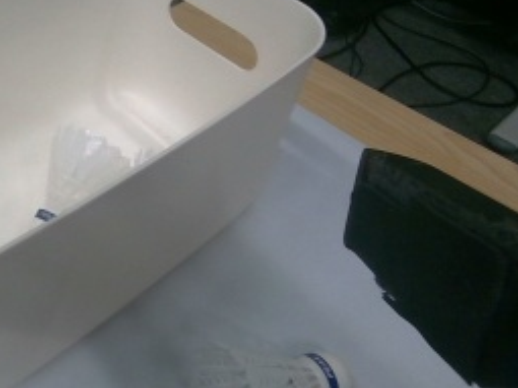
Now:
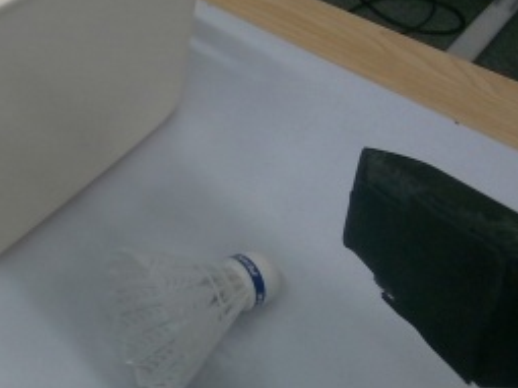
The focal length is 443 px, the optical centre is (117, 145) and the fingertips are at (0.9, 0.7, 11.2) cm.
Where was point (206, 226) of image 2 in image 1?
[280, 318]
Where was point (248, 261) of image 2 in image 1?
[324, 362]
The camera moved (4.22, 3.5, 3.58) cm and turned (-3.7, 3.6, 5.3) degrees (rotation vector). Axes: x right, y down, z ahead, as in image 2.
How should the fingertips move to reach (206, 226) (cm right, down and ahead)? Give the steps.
Same point in image 1: (280, 318)
Lens distortion: small
With the camera's turn undone = (280, 318) rotated by (3.7, -3.6, -5.3) degrees = (259, 269)
Shift in x = 259 - 206 = 53 px
Pixels from centre = 259 - 117 = 142 px
Depth = (focal length × move right - pixels from centre × move ahead) / shift = (443 × 4.22 - 142 × 3.58) / 53 = (1869.46 - 508.36) / 53 = 1361.1 / 53 = 25.7 cm
Right of the camera = (x - centre x) × depth / focal length = (206 - 117) × 25.7 / 443 = 5.2 cm
Down from the camera = (y - centre y) × depth / focal length = (226 - 145) × 25.7 / 443 = 4.7 cm
Offset = (right, down, depth) - fingertips = (5.2, 4.7, 25.7) - (0.9, 0.7, 11.2) = (4.3, 4.0, 14.5) cm
If I closed now, would that point be between the fingertips? no
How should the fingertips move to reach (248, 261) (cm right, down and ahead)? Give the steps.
Same point in image 1: (324, 362)
Lens distortion: small
With the camera's turn undone = (324, 362) rotated by (3.7, -3.6, -5.3) degrees = (303, 305)
Shift in x = 303 - 248 = 55 px
Pixels from centre = 303 - 117 = 186 px
Depth = (focal length × move right - pixels from centre × move ahead) / shift = (443 × 4.22 - 186 × 3.58) / 55 = (1869.46 - 665.88) / 55 = 1203.58 / 55 = 21.9 cm
Right of the camera = (x - centre x) × depth / focal length = (248 - 117) × 21.9 / 443 = 6.5 cm
Down from the camera = (y - centre y) × depth / focal length = (261 - 145) × 21.9 / 443 = 5.7 cm
Offset = (right, down, depth) - fingertips = (6.5, 5.7, 21.9) - (0.9, 0.7, 11.2) = (5.6, 5.0, 10.7) cm
If I closed now, would that point be between the fingertips? no
